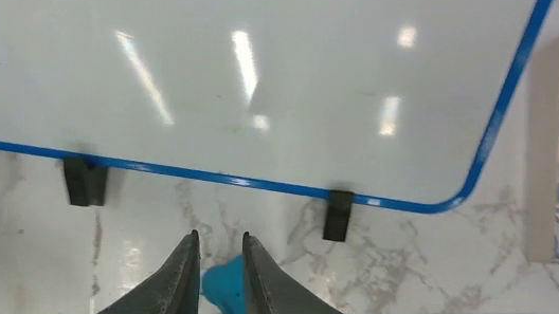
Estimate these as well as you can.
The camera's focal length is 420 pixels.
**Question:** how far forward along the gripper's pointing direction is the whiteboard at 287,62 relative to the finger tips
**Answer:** It's 0.107 m.

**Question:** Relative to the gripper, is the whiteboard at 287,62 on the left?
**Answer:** no

